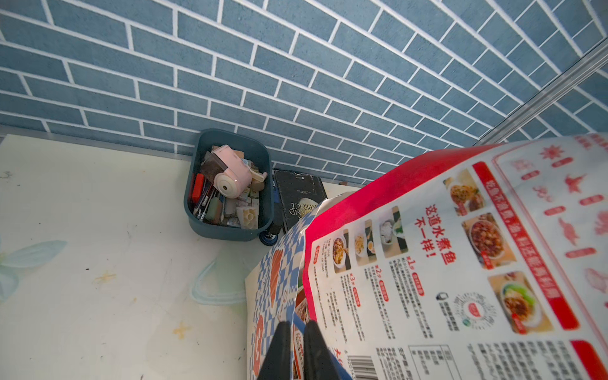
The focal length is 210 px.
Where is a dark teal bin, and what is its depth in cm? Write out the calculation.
Location: (212, 137)
Edge pixels: (223, 239), (239, 135)
Size in the image = √((239 − 223)² + (239 − 135)²) = 105 px
True size ≈ 24.0 cm
Distance from the camera = focal length × true size ÷ size in the image = 210 × 24.0 ÷ 105 = 48.0 cm
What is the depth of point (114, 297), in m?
0.317
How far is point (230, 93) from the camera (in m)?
0.431
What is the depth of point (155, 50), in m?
0.352
